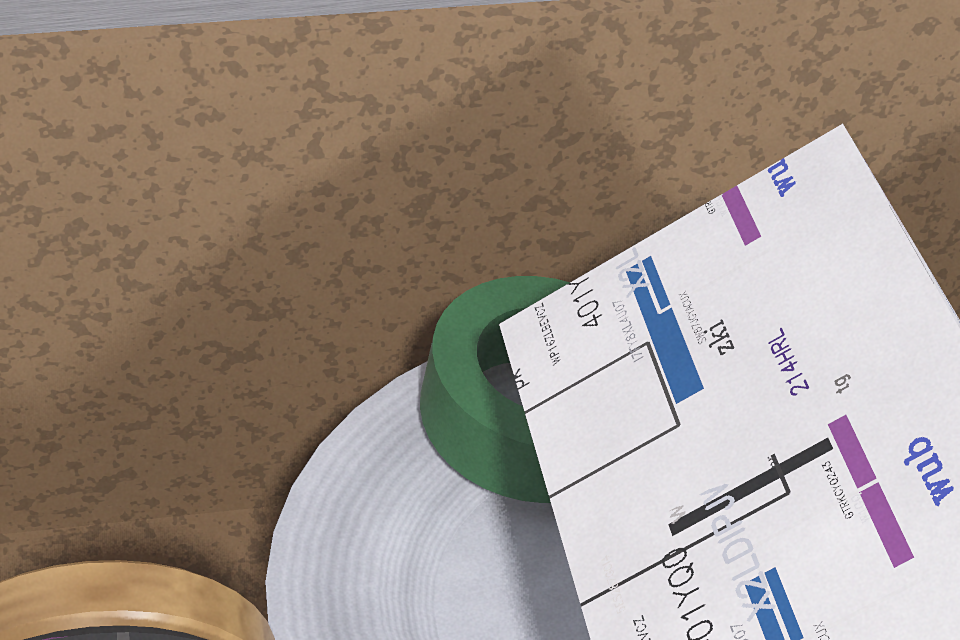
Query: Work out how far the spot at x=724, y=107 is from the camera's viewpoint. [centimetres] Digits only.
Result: 47.6
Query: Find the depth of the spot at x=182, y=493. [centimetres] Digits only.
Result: 54.3
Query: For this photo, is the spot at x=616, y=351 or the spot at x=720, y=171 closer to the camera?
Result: spot at x=616, y=351
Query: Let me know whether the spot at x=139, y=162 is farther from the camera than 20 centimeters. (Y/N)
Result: Y.
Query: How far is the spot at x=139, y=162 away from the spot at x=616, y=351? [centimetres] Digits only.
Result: 14.9
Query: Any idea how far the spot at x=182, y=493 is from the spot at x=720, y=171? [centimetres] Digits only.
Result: 17.7
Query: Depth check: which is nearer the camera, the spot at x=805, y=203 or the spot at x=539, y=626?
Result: spot at x=805, y=203
